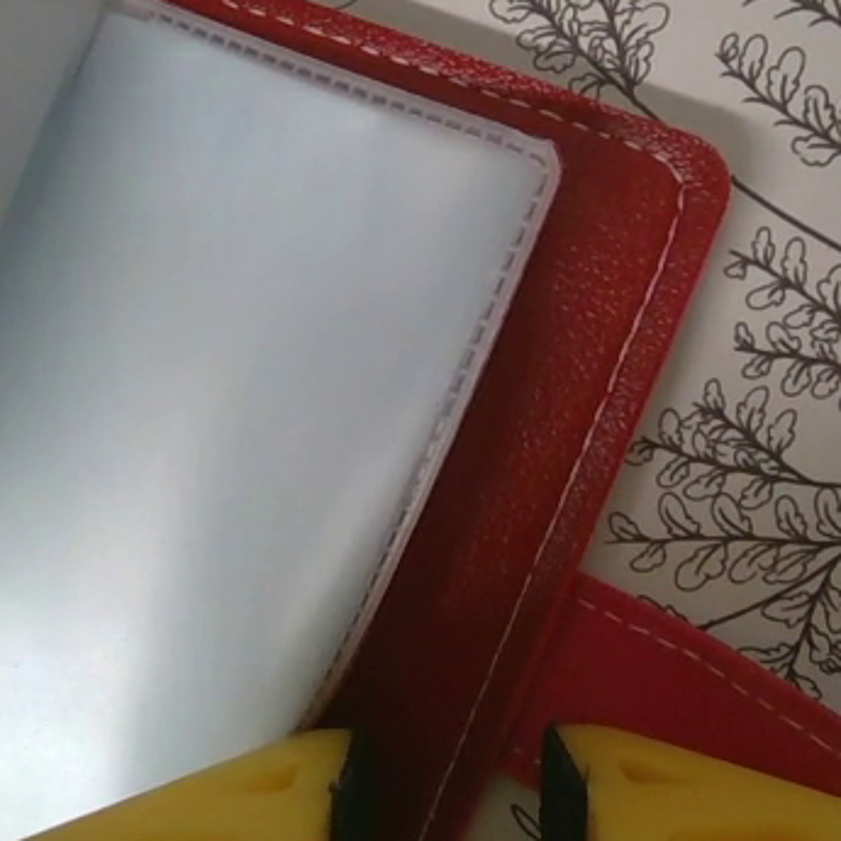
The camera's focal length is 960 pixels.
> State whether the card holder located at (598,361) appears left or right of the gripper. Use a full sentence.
To reach the card holder located at (598,361), the hand has to go right.
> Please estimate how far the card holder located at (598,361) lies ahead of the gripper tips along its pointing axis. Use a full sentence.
Looking down the gripper's axis, the fingertips are behind the card holder located at (598,361) by 1.4 centimeters.
